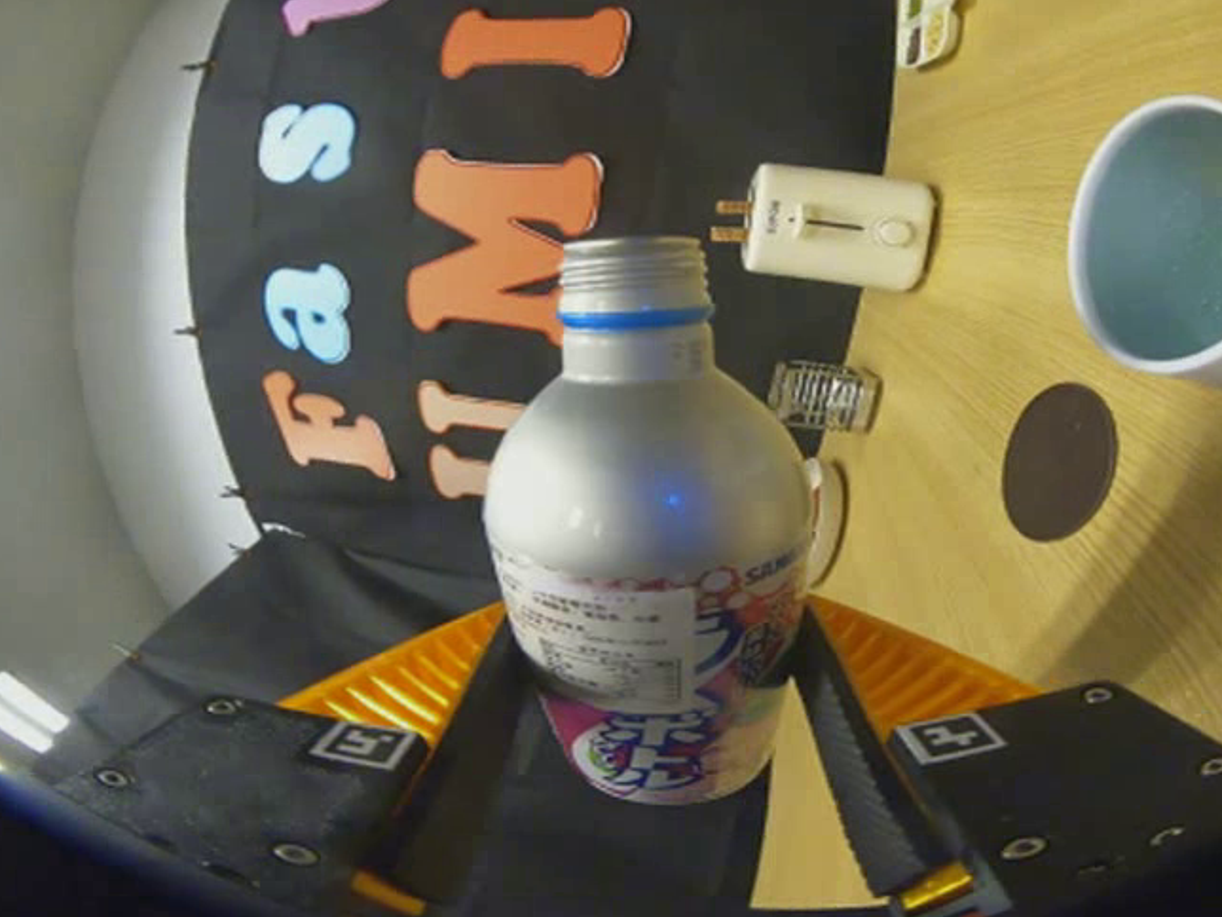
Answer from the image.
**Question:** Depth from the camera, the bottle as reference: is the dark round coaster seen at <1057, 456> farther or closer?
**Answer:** Farther.

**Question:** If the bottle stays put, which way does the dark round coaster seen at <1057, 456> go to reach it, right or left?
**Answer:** Left.

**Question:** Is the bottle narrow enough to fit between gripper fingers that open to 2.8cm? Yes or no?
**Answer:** No.

